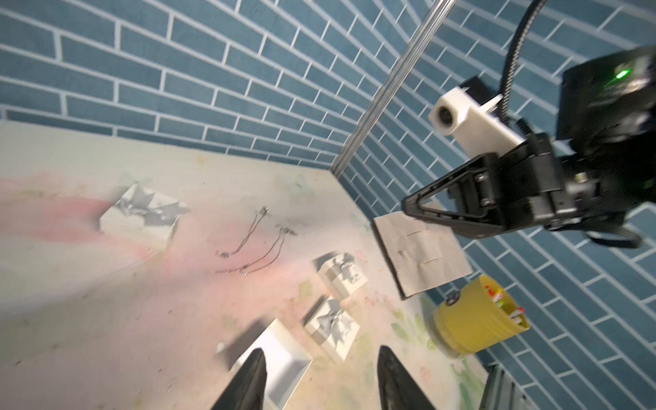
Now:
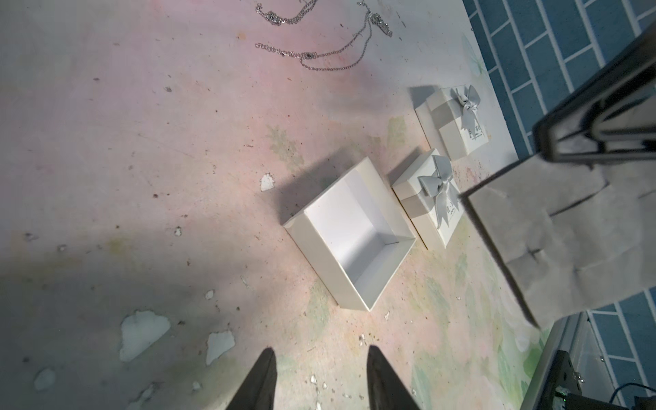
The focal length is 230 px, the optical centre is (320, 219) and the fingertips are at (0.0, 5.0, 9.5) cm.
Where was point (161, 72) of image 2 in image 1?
[166, 305]
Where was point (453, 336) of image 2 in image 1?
out of view
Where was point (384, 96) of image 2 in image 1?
[294, 271]
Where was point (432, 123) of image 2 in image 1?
[328, 279]
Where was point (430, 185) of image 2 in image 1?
[325, 321]
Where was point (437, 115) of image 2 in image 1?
[329, 275]
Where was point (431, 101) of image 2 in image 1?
[323, 267]
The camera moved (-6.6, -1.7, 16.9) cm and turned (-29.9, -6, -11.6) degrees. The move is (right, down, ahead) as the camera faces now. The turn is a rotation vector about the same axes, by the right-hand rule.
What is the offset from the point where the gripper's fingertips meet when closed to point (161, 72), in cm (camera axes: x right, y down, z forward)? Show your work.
Match in image 1: (166, 305)
Lens distortion: small, but non-square pixels can throw off triangulation
Depth by eye ≈ 13.2 cm
Right of the camera ≈ -9.2 cm
Down from the camera ≈ -7.9 cm
Offset = (right, down, depth) - fingertips = (-9.2, -7.9, 13.2) - (0.0, 5.0, 9.5) = (-9.2, -12.9, 3.7) cm
Is that point where the fingertips would close? no
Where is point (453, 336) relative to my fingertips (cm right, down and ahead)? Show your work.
Match in image 1: out of view, so can't triangulate
Depth by eye ≈ 22.9 cm
Right of the camera ≈ 13.3 cm
Down from the camera ≈ 10.9 cm
Offset = (right, down, depth) - fingertips = (13.3, 10.9, 22.9) - (0.0, 5.0, 9.5) = (13.3, 5.9, 13.4) cm
Is that point where the fingertips would close? no
